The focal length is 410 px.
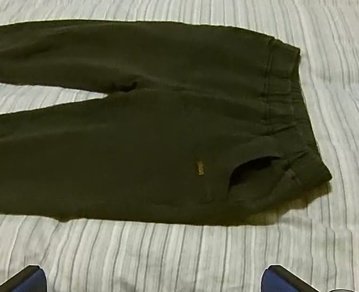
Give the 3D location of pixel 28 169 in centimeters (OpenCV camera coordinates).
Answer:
(-20.8, 3.0, 54.1)

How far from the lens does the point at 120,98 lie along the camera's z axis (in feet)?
2.073

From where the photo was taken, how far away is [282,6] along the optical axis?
84.3 centimetres

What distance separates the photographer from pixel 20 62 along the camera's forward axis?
761 millimetres

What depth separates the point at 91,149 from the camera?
0.561 m

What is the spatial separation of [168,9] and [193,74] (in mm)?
247

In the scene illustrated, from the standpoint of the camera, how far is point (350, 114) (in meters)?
0.615

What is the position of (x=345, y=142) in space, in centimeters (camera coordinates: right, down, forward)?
(24.5, -0.9, 57.1)

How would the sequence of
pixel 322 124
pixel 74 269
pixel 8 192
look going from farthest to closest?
1. pixel 322 124
2. pixel 8 192
3. pixel 74 269

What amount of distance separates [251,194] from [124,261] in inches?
6.86

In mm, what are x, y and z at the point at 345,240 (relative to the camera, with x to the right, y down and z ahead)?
(206, 113, 467)

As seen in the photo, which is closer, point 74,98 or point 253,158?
point 253,158

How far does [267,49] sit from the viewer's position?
2.382ft

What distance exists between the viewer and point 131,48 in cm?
74.7

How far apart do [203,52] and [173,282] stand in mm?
436

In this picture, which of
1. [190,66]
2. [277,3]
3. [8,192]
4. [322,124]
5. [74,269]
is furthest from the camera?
[277,3]

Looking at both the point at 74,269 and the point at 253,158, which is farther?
the point at 253,158

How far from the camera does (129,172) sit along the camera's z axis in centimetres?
53.3

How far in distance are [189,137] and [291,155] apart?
0.142 m

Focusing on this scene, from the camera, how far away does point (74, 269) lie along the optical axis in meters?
0.443

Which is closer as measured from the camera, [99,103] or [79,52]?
[99,103]

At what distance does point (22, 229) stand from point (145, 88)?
0.289 metres

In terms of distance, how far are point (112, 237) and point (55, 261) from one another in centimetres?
7.3
